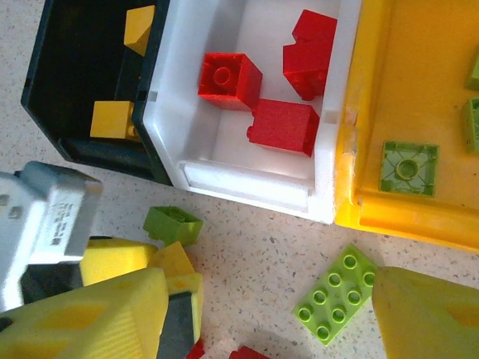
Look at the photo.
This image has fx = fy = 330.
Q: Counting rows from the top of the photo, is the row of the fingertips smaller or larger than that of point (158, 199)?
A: The row number is larger for the fingertips.
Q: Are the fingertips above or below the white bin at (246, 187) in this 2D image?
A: In the 2D image, the fingertips are below the white bin at (246, 187).
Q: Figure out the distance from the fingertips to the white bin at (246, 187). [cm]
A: My estimate: 12.4 centimetres.
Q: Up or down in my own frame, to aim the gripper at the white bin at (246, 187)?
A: It's down in the gripper's frame.
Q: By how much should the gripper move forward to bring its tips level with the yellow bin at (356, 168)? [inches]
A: That'd be 3.3 inches.
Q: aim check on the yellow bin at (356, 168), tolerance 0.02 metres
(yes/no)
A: no
